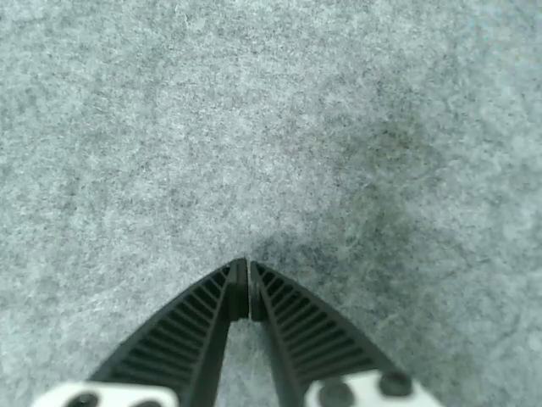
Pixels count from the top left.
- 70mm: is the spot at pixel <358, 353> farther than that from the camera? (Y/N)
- Y
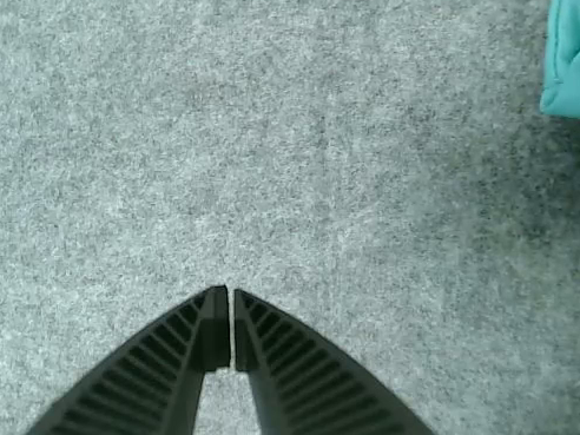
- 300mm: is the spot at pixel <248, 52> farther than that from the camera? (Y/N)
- N
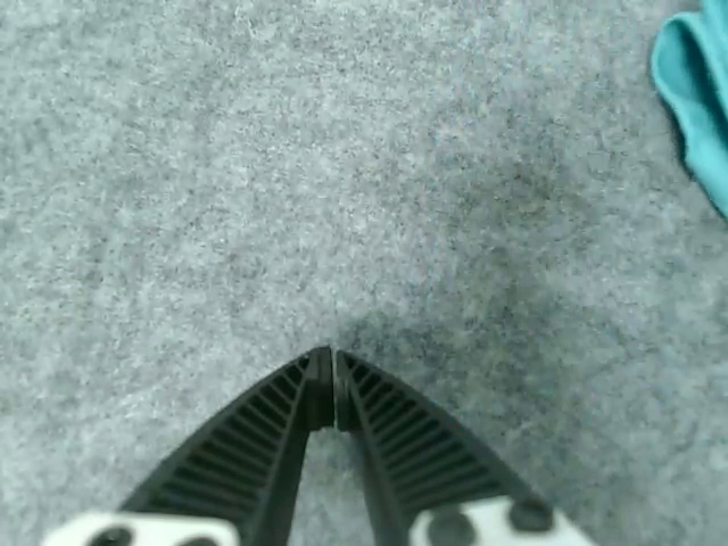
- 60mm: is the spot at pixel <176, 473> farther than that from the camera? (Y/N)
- Y
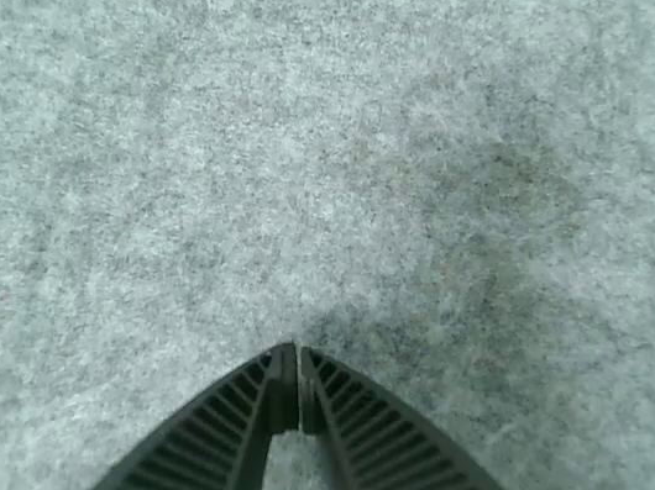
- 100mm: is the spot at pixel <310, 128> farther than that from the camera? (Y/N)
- Y
